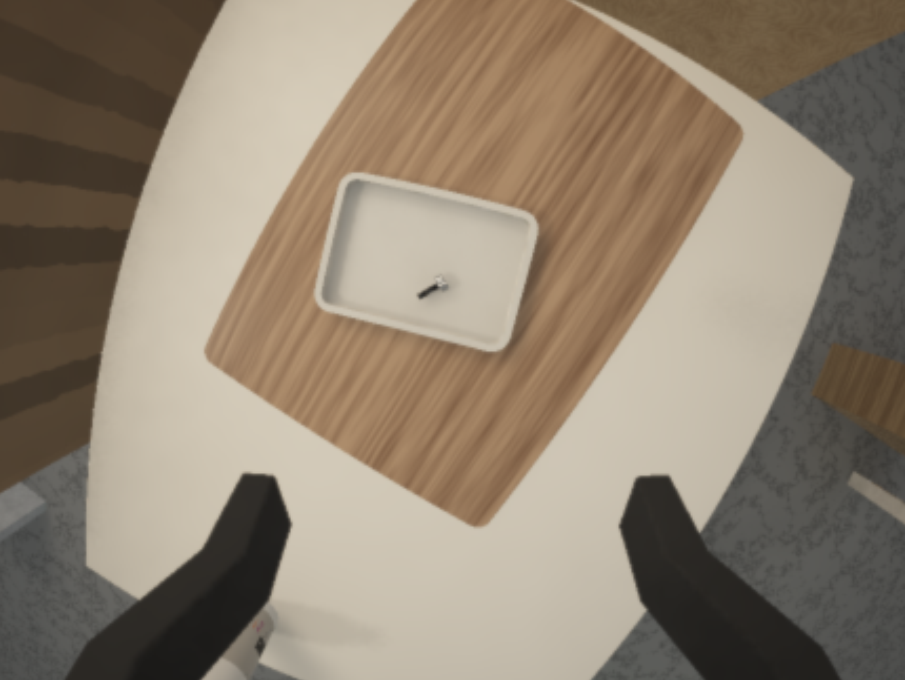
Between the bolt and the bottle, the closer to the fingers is the bolt.
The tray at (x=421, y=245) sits 0.311 m from the gripper's fingertips.
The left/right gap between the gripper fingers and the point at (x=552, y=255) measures 0.082 m to the right.
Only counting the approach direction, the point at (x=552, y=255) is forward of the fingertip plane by 0.306 m.
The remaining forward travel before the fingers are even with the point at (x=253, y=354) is 0.281 m.
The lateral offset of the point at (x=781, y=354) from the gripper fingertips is 0.330 m to the right.
